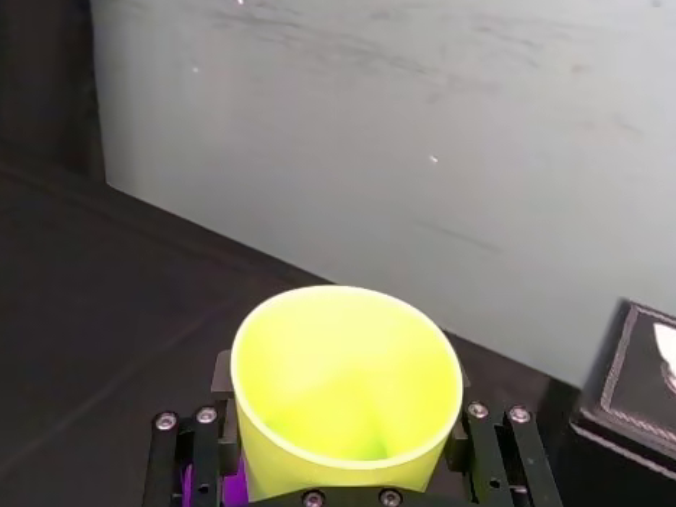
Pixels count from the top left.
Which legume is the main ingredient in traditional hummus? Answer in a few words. Chickpeas, also called garbanzo beans
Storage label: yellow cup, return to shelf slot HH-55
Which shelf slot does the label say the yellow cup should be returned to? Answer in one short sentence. The yellow cup should be returned to shelf slot HH-55.
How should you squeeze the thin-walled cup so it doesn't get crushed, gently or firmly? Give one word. Gently
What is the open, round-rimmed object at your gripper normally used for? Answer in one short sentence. It is normally used for holding a drink.
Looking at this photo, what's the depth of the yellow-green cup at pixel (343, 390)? 18.9 cm.
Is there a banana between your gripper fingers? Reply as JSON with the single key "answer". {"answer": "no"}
